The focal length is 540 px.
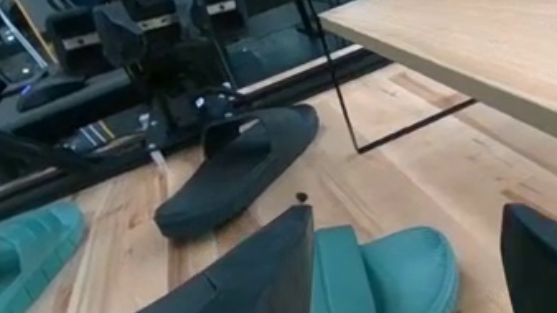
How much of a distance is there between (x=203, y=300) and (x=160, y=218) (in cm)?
46.6

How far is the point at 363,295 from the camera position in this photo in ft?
0.957

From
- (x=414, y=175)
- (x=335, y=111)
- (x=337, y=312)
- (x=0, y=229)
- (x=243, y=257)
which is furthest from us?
(x=335, y=111)

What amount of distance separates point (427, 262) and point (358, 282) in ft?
0.182

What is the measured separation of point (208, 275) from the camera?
76 millimetres

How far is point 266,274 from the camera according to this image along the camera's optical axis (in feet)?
0.245

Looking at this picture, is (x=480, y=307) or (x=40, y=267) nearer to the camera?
(x=480, y=307)

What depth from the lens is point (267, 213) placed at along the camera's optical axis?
1.669 ft

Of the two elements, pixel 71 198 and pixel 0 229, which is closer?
pixel 0 229

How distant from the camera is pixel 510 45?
0.823ft

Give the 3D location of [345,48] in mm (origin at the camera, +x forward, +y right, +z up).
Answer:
(849, 109, 174)

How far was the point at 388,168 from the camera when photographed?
0.495 m

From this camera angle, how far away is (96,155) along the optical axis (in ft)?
2.607

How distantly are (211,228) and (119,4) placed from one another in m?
0.248

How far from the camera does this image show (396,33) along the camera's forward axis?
0.337 meters

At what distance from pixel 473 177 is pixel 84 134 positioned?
0.743 meters

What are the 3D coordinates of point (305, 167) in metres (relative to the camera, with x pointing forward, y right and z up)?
(0.565, 0.031, -0.011)

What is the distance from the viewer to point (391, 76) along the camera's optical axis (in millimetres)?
719

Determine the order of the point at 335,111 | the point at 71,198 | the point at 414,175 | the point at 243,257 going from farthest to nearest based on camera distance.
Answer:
the point at 71,198 → the point at 335,111 → the point at 414,175 → the point at 243,257

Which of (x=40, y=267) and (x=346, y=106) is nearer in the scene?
(x=40, y=267)

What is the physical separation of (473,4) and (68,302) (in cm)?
42.0

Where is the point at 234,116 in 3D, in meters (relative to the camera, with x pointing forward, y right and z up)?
(0.740, -0.056, 0.055)

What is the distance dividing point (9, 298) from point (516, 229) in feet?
1.620
